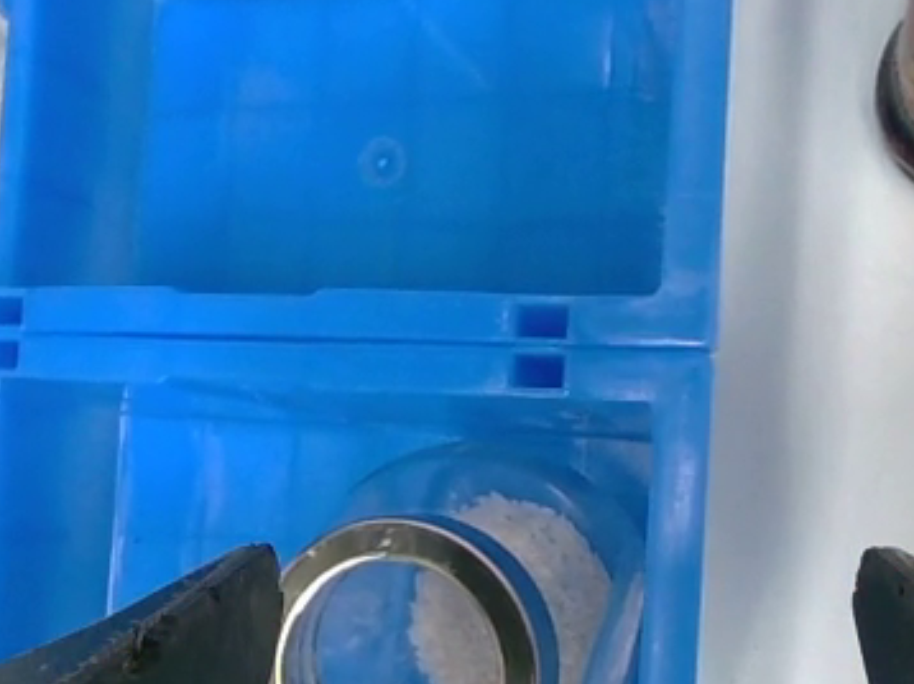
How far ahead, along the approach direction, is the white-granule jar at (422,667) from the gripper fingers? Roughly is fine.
0.02 meters
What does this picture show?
It shows two blue plastic bins side by side on a pale surface, one of them holding a clear jar with white granules, seen from above between dark gripper fingers.
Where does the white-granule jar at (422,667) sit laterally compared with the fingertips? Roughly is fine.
0.03 meters to the left
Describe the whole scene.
Two blue plastic bins sit against each other on a whitish surface, and the upper one looks empty in the part that is visible. The lower one holds a clear container with a shiny metallic rim and some white grainy material inside. Dark gripper fingers reach in at the bottom corners, and part of a dark rounded object shows at the upper right.
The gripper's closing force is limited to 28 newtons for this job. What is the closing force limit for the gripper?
The closing force limit is 28 newtons.
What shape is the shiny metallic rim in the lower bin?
A round ring
